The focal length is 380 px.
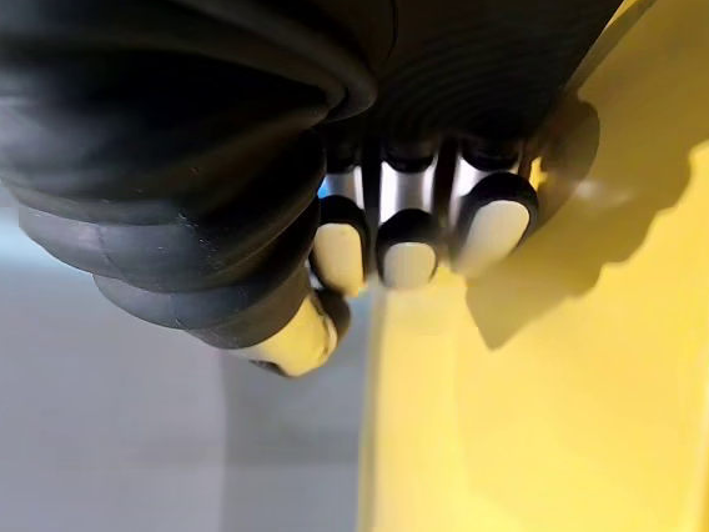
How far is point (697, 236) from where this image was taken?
10.8 centimetres

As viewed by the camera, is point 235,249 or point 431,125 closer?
point 235,249

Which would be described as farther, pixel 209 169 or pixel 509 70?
pixel 509 70

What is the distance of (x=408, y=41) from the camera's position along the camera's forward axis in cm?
7.0

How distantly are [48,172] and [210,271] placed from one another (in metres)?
0.024

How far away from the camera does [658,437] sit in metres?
0.116

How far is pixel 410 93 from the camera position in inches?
3.29

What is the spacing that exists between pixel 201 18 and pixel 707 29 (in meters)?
0.144

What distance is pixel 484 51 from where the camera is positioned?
75 millimetres

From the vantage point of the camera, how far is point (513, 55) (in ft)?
0.258

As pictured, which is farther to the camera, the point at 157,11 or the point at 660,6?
the point at 660,6

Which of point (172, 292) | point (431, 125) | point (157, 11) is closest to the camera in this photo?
point (157, 11)

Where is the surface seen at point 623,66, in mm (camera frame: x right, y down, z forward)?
(90, -66, 129)

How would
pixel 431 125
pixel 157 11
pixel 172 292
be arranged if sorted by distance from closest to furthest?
pixel 157 11 → pixel 172 292 → pixel 431 125

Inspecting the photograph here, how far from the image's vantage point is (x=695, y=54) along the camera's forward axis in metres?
0.113

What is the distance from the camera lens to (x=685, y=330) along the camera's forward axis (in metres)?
0.109

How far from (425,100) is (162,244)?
0.063 meters

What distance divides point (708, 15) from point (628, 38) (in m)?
0.020

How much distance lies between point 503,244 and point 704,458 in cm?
9.0

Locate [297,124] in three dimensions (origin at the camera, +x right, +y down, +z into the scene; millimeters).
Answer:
(-10, -24, 64)

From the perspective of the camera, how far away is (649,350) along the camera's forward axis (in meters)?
0.113

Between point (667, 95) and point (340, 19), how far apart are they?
0.115 m

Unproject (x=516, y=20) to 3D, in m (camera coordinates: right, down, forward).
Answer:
(0.028, -0.043, 0.068)
